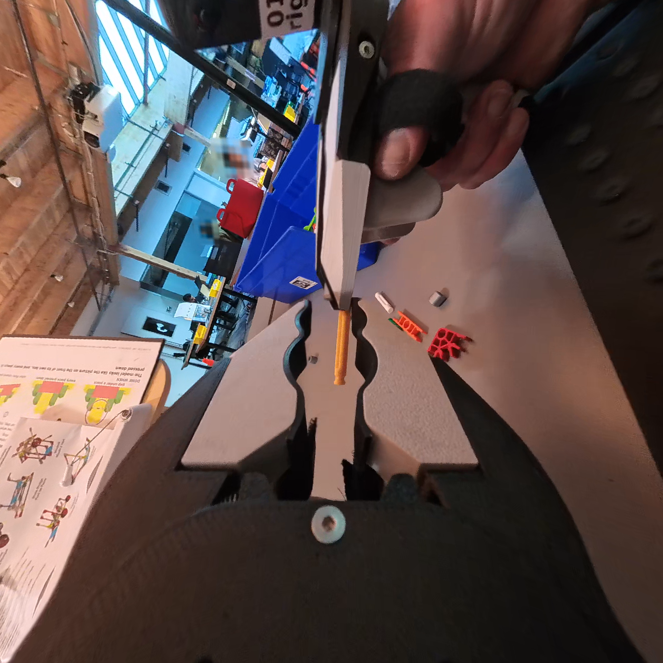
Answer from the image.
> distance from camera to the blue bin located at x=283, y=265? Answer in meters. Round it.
0.35 meters
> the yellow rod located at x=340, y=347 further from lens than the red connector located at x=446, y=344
No
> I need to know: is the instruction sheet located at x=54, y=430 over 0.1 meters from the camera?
Yes
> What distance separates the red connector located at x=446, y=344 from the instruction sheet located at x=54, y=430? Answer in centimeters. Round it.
42 centimeters
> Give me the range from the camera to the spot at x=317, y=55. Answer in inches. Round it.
169 inches
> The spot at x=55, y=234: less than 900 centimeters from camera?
Yes
